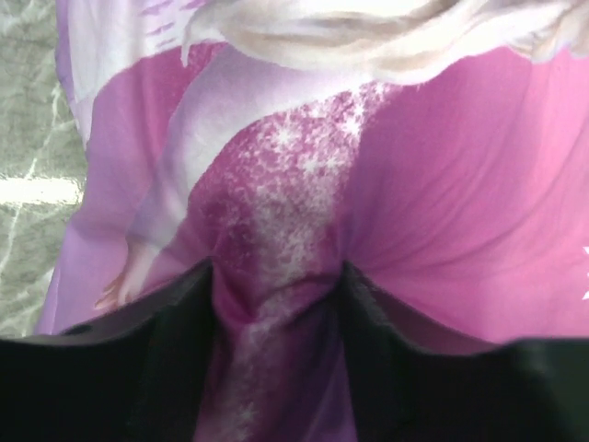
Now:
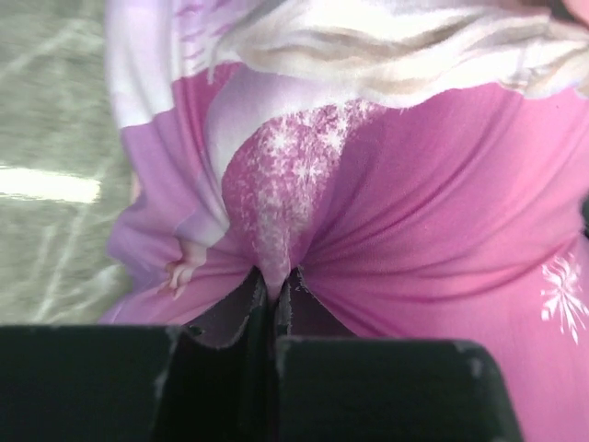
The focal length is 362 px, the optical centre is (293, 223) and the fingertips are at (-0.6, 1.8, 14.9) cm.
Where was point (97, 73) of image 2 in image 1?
[13, 57]
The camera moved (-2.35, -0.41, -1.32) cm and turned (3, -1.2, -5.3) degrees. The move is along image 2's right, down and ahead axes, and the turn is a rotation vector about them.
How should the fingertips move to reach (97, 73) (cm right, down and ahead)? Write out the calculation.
Match in image 1: (13, 57)
Lens distortion: small
Without the rotation = (13, 57) rotated by (-3, 1.2, 5.3) degrees = (46, 58)
Disparity in x = 46 - 97 = -51 px
Pixels from centre = 46 - 293 = -247 px
Depth = (focal length * move right - pixels from centre * move ahead) / disparity = (362 * (-2.35) - (-247) * (-1.32)) / (-51) = (-850.7 - 326.04) / (-51) = -1176.74 / (-51) = 23.1 cm
Right of the camera ~ -12.7 cm
Down from the camera ~ -9.7 cm
From the fingertips = (right, down, depth) - fingertips = (-12.7, -9.7, 23.1) - (-0.6, 1.8, 14.9) = (-12.1, -11.5, 8.2) cm
Between the fingers? no
